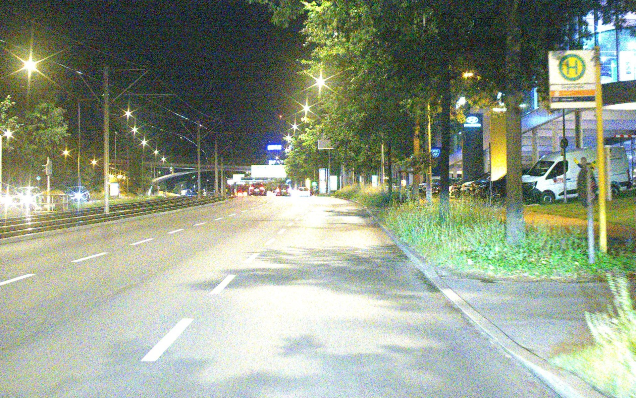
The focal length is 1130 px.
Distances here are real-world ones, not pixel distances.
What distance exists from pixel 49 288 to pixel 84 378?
296 inches

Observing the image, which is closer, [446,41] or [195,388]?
[195,388]

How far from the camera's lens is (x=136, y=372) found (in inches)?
365

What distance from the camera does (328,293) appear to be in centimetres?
1625

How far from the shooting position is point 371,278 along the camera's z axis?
1871 cm

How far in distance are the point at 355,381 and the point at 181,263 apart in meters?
12.6

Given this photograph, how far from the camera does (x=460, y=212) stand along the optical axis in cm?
3310

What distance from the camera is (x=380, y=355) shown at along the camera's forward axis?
10373mm

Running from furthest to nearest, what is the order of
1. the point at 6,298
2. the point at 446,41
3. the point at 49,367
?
the point at 446,41
the point at 6,298
the point at 49,367

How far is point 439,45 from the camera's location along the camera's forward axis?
28.0m

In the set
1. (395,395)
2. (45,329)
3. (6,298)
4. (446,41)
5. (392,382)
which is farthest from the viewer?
(446,41)

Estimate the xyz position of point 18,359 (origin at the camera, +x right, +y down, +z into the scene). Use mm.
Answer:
(-2585, 1419, 9857)

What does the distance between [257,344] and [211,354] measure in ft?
2.18

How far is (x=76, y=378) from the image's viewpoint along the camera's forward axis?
895 centimetres

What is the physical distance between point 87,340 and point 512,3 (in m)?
13.9

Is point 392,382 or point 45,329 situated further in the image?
point 45,329

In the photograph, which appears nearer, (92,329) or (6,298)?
(92,329)

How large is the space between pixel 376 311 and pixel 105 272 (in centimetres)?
665

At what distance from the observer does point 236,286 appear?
1705cm

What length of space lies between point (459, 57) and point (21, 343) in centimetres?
2166

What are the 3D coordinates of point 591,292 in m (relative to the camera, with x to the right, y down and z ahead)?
(3.71, 1.30, 15.28)

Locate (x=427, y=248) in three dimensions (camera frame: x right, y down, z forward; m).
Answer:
(2.35, 1.11, 23.90)

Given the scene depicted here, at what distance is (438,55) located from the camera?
27.6m
